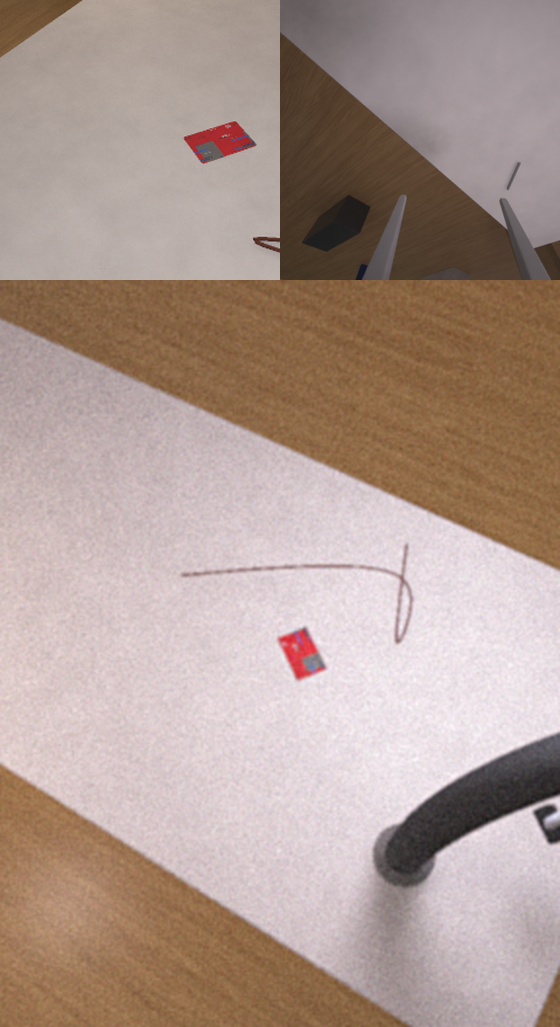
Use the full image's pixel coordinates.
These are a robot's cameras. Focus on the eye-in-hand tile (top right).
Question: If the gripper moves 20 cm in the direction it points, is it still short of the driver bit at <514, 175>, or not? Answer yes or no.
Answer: no

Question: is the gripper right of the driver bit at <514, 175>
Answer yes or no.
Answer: no

